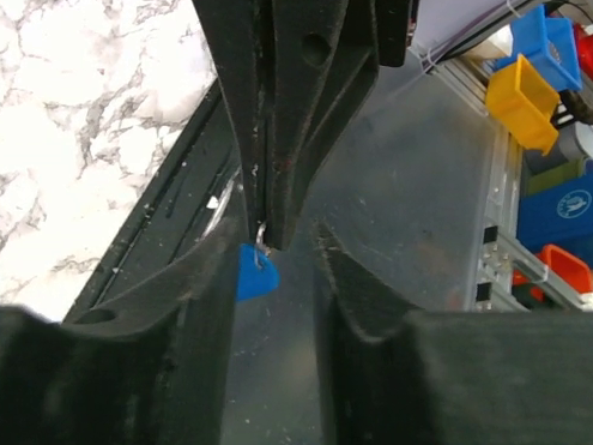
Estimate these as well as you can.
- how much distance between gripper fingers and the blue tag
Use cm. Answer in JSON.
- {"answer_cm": 3.4}
